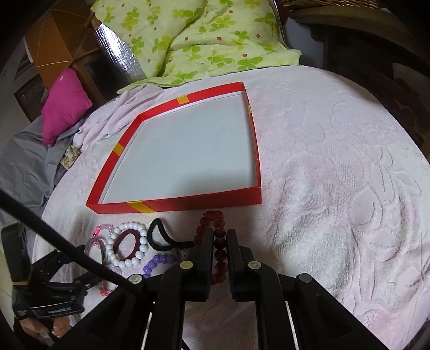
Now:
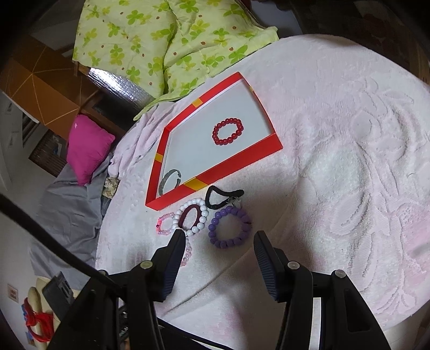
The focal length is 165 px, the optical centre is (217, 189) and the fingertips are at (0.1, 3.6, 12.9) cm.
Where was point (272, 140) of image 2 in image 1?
[251, 192]
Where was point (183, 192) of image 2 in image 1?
[127, 208]
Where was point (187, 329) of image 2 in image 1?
out of view
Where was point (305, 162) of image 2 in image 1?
[284, 236]
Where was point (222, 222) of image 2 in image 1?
[159, 268]
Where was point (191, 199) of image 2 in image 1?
[134, 221]
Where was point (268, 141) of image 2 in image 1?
[247, 192]
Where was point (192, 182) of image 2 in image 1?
[136, 204]
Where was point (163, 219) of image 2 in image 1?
[101, 228]
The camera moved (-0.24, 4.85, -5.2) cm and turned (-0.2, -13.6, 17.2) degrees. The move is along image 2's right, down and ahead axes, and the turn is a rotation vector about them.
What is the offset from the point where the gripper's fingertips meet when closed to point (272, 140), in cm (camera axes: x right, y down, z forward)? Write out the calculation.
In image 1: (251, 192)
Lens distortion: too large to triangulate
Estimated depth: about 19.0 cm
Right of the camera: about 6.7 cm
Down from the camera: about -6.0 cm
From the fingertips = (right, down, depth) - fingertips = (6.7, -6.0, 19.0) - (0.1, 3.6, 12.9) = (6.6, -9.6, 6.1) cm
Would closing now pinch that exact spot? no
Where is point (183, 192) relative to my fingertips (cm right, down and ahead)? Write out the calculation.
In image 1: (127, 208)
Lens distortion: too large to triangulate
Estimated depth: about 27.0 cm
Right of the camera = (x - centre x) * depth / focal length = (183 - 217) * 27.0 / 165 = -5.6 cm
Down from the camera = (y - centre y) * depth / focal length = (192 - 189) * 27.0 / 165 = 0.5 cm
From the fingertips = (right, down, depth) - fingertips = (-5.6, 0.5, 27.0) - (0.1, 3.6, 12.9) = (-5.7, -3.1, 14.1) cm
Would closing now pinch that exact spot? no
